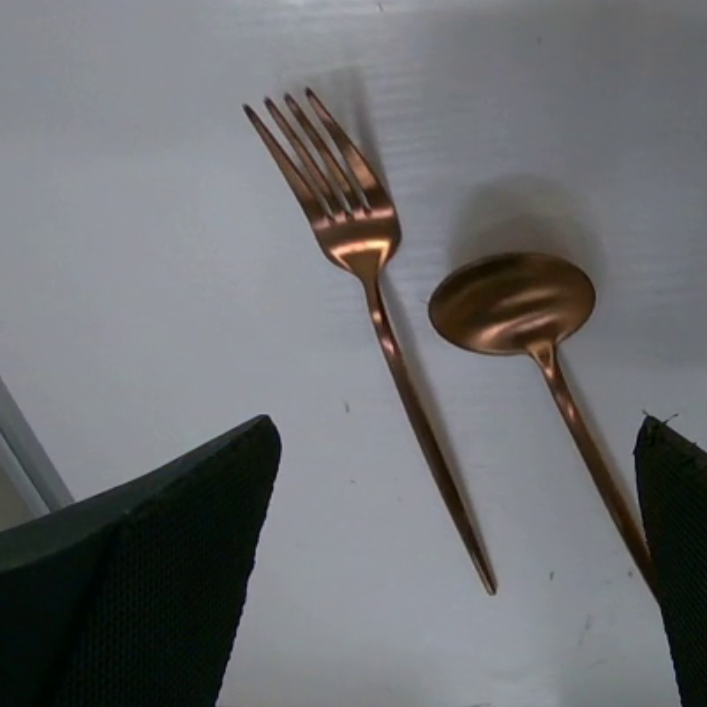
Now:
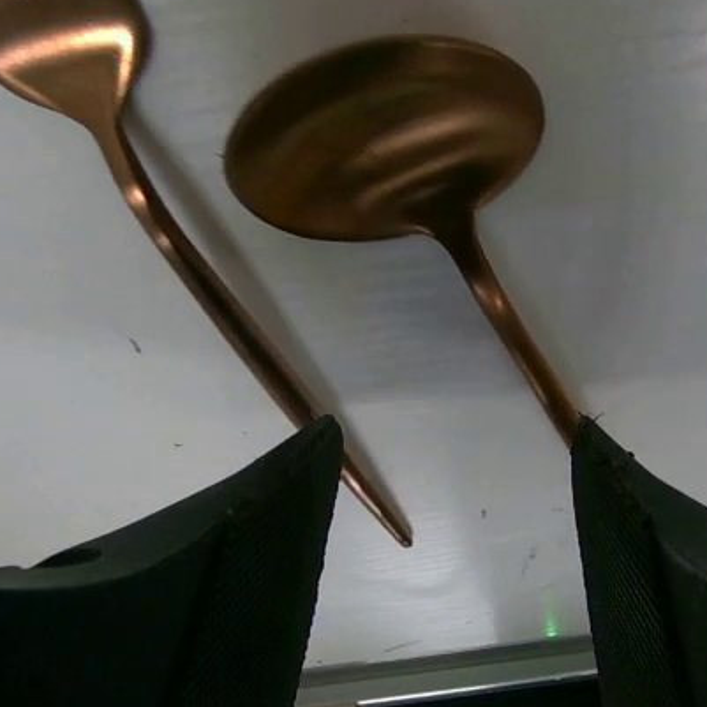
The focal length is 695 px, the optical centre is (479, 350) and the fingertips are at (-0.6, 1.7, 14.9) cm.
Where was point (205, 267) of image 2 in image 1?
[403, 364]
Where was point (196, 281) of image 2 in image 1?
[397, 368]
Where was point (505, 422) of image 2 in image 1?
[571, 500]
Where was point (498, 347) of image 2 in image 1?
[569, 440]
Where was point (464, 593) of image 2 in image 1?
[532, 655]
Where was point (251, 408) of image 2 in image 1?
[404, 455]
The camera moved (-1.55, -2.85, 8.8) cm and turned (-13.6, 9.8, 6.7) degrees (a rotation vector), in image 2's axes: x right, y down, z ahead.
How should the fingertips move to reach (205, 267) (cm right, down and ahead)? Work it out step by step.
In image 1: (403, 364)
Lens distortion: small
Corrected for the turn = (403, 364) rotated by (13.6, -9.8, -6.7) degrees = (268, 211)
Parallax in x = 268 − 205 = 63 px
Pixels from centre = 268 − 479 = -211 px
Depth = (focal length × move right − pixels from centre × move ahead) ÷ parallax = (695 × (-1.55) − (-211) × 8.8) ÷ 63 = (-1077.25 − (-1856.8)) ÷ 63 = 779.55 ÷ 63 = 12.4 cm
Right of the camera = (x − centre x) × depth ÷ focal length = (205 − 479) × 12.4 ÷ 695 = -4.9 cm
Down from the camera = (y − centre y) × depth ÷ focal length = (267 − 350) × 12.4 ÷ 695 = -1.5 cm
From the fingertips = (right, down, depth) − fingertips = (-4.9, -1.5, 12.4) − (-0.6, 1.7, 14.9) = (-4.3, -3.2, -2.5) cm
Would closing now pinch that exact spot? no
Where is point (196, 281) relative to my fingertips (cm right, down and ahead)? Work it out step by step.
In image 1: (397, 368)
Lens distortion: small
Corrected for the turn = (397, 368) rotated by (13.6, -9.8, -6.7) degrees = (262, 216)
Parallax in x = 262 − 196 = 66 px
Pixels from centre = 262 − 479 = -217 px
Depth = (focal length × move right − pixels from centre × move ahead) ÷ parallax = (695 × (-1.55) − (-217) × 8.8) ÷ 66 = (-1077.25 − (-1909.6)) ÷ 66 = 832.35 ÷ 66 = 12.6 cm
Right of the camera = (x − centre x) × depth ÷ focal length = (196 − 479) × 12.6 ÷ 695 = -5.1 cm
Down from the camera = (y − centre y) × depth ÷ focal length = (281 − 350) × 12.6 ÷ 695 = -1.3 cm
From the fingertips = (right, down, depth) − fingertips = (-5.1, -1.3, 12.6) − (-0.6, 1.7, 14.9) = (-4.5, -3.0, -2.3) cm
Would closing now pinch that exact spot? no
